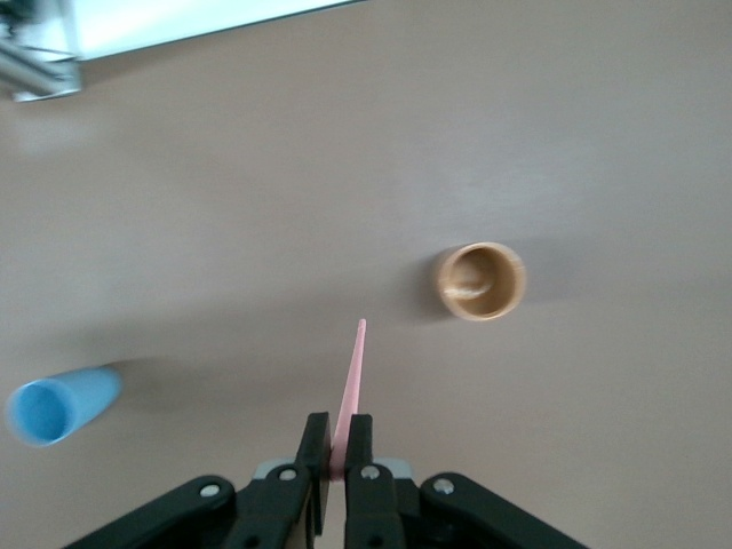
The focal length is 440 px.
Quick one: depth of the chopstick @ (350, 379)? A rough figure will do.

21 cm.

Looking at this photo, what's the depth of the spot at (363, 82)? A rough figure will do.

55 cm.

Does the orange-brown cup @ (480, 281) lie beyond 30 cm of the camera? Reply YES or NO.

YES.

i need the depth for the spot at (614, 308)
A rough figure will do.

55 cm.

